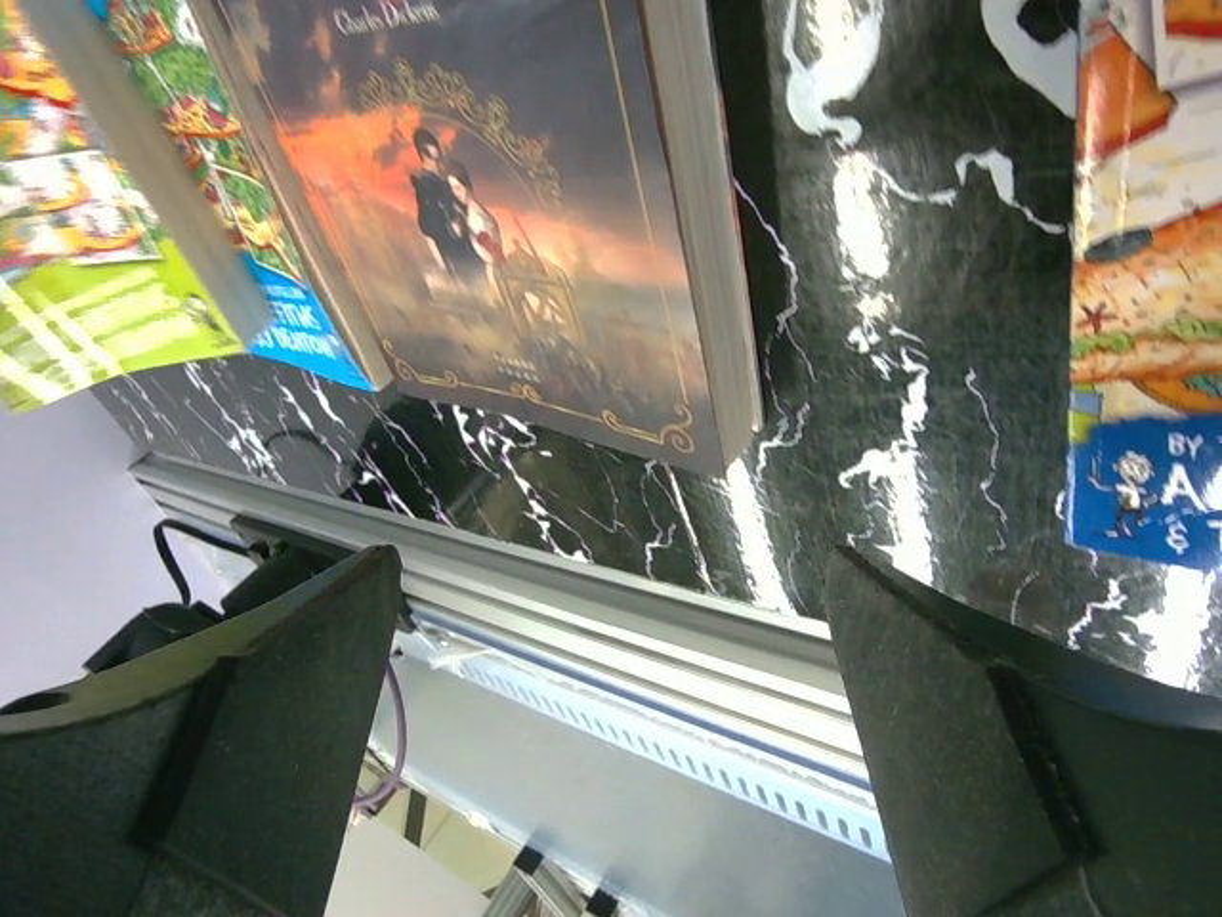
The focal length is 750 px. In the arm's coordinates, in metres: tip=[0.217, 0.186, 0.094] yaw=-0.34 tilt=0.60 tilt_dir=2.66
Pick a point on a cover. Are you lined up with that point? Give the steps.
Cover: at (472, 144)
Where the gripper would land, going straight down: (792, 346)
Offset right in the picture ≈ -0.081 m
Offset up in the picture ≈ 0.046 m
Picture right, in the arm's axes = (cos(yaw), sin(yaw)) = (cos(-0.34), sin(-0.34)) = (0.943, -0.333)
Picture up, in the arm's axes = (-sin(yaw), cos(yaw)) = (0.333, 0.943)
Move = offset right × picture right + offset up × picture up = -0.081 × (0.943, -0.333) + 0.046 × (0.333, 0.943) = (-0.061, 0.070) m
Target = tip + move = (0.217, 0.186) + (-0.061, 0.070) = (0.156, 0.256) m
Length of the move = √((-0.061)² + 0.070²) = 0.093 m
Lined up (within 0.02 m)? 0.093 ≥ 0.02, so no
